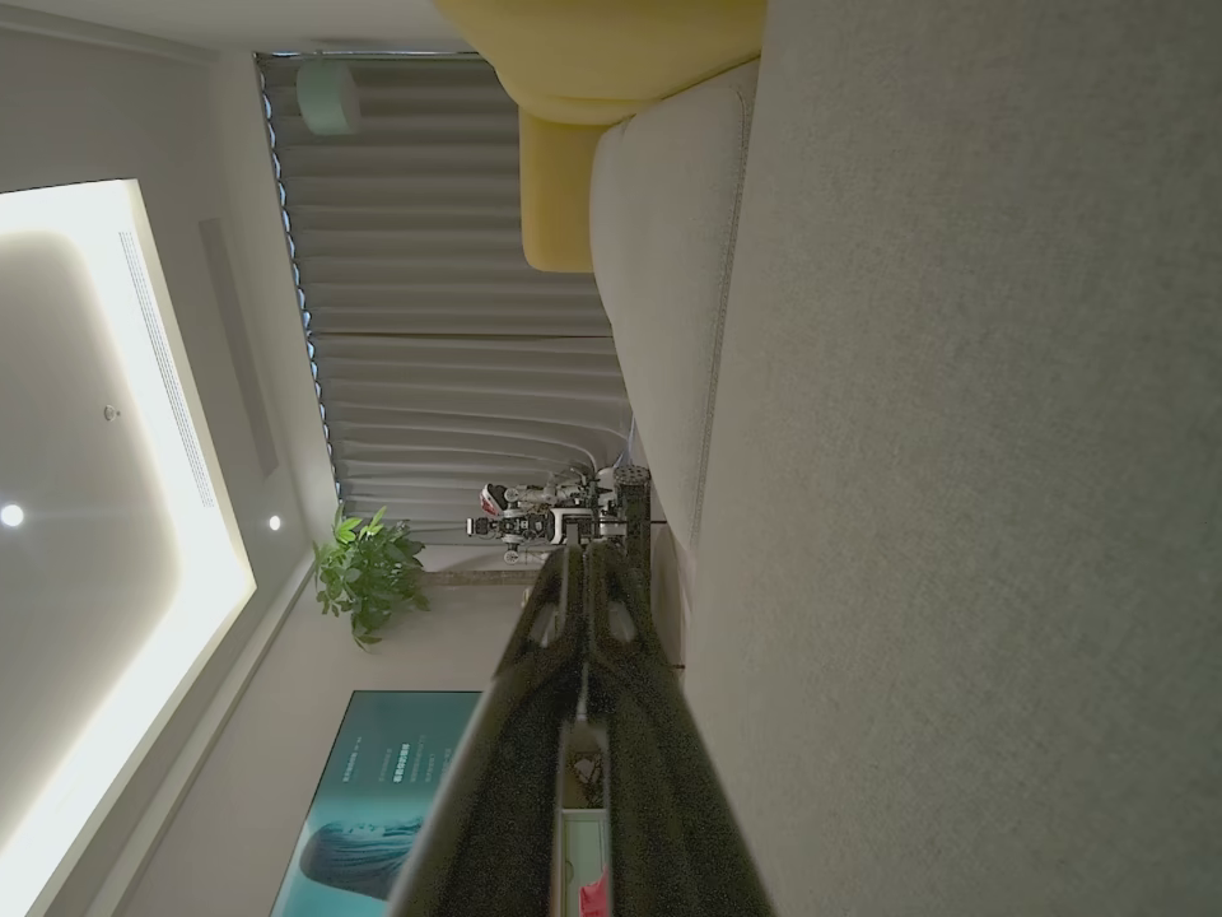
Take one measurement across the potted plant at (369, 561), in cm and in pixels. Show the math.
True size ~ 77.0 cm
Edges: (366, 518), (375, 643)
Size in the image = sqrt((375 - 366)**2 + (643 - 518)**2) = 125 px
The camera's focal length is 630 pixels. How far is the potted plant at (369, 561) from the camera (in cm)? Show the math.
Depth = focal length * true size / size in the image = 630 * 77.0 / 125 = 388.1 cm
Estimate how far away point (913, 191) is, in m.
0.20
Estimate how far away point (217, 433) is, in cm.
352.1
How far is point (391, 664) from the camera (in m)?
3.62
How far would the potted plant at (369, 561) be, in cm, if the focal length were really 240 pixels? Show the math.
Depth = focal length * true size / size in the image = 240 * 77.0 / 125 = 147.8 cm
